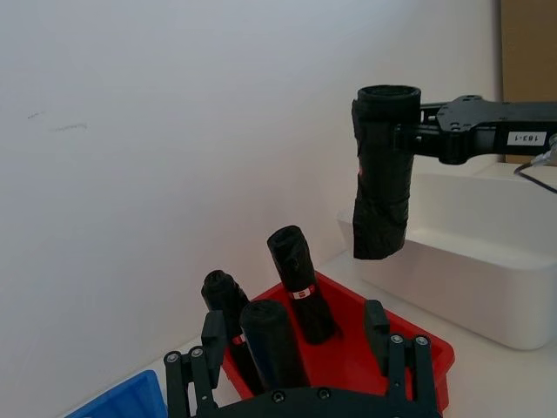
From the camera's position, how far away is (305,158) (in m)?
0.581

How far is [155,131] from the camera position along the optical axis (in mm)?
458

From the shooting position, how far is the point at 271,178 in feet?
1.823

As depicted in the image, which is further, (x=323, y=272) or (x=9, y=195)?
(x=323, y=272)

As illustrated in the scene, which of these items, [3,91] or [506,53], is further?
[506,53]

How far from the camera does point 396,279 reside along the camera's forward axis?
0.469 m

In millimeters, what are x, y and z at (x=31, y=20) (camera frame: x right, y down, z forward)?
(-275, -204, 377)

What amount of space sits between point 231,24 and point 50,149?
0.290 m

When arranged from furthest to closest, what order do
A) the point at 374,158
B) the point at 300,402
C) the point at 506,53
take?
the point at 506,53 > the point at 374,158 > the point at 300,402

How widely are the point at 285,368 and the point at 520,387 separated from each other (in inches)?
9.31

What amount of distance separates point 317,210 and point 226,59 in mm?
287

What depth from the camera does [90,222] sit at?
43.6 cm

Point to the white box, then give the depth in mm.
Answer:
(471, 278), 359 mm

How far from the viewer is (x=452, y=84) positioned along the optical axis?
2.392ft

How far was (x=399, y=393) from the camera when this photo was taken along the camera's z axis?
135 mm

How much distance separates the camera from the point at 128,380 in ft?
1.271

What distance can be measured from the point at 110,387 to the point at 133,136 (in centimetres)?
35.6

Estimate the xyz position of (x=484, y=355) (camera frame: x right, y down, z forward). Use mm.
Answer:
(223, 165, 370)
